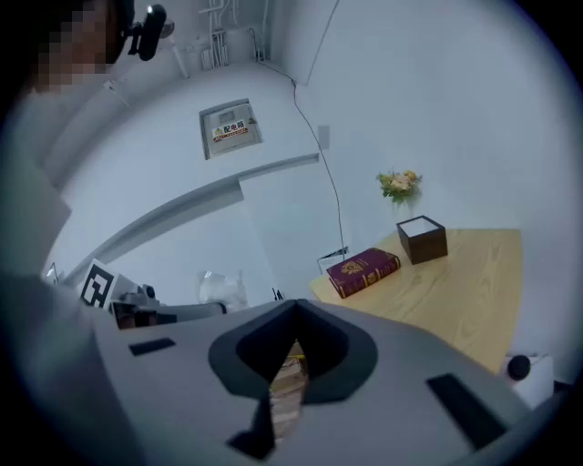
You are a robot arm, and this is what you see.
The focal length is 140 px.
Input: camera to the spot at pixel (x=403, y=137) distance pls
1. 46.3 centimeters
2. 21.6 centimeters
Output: 1.
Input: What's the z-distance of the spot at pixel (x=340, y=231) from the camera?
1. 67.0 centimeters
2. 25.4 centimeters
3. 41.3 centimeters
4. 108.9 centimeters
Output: 4.
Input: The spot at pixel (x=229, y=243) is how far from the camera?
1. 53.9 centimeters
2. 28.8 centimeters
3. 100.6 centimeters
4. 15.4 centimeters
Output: 3.
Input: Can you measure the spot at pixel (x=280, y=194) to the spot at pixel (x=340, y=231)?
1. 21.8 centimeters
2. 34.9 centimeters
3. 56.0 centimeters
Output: 3.
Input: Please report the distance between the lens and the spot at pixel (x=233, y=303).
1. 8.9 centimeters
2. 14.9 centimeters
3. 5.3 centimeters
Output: 2.
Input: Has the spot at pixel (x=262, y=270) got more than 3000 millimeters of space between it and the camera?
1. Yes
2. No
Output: 2.
